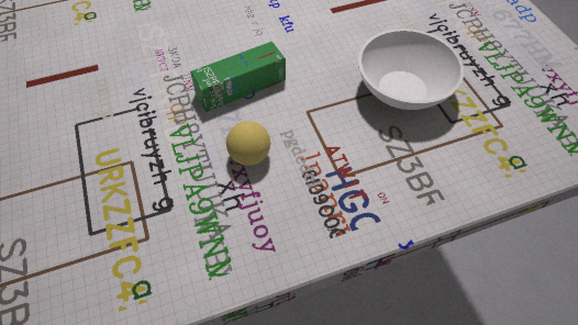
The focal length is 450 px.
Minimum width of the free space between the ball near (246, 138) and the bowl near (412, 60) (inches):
4.2
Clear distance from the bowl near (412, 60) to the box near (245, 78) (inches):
2.8
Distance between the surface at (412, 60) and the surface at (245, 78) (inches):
7.0
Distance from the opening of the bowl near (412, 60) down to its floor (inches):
1.4
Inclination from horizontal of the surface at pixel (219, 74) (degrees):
0
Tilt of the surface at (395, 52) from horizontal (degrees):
53
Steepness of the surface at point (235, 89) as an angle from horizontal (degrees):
90
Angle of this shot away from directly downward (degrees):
33
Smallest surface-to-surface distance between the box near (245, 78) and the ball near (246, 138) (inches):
1.9
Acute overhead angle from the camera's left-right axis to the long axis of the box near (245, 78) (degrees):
29
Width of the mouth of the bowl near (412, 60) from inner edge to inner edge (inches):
3.7
